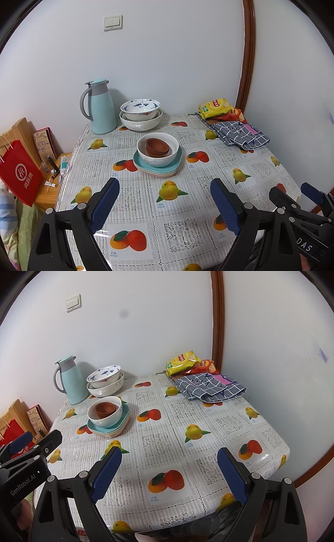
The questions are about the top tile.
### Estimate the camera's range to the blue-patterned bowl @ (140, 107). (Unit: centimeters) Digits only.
62.1

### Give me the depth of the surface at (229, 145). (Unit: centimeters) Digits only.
49.2

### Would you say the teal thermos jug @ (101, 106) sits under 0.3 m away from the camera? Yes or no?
No

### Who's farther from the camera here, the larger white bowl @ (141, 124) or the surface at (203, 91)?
surface at (203, 91)

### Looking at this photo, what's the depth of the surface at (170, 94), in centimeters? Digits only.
65.8

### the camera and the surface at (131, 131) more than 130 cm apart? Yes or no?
No

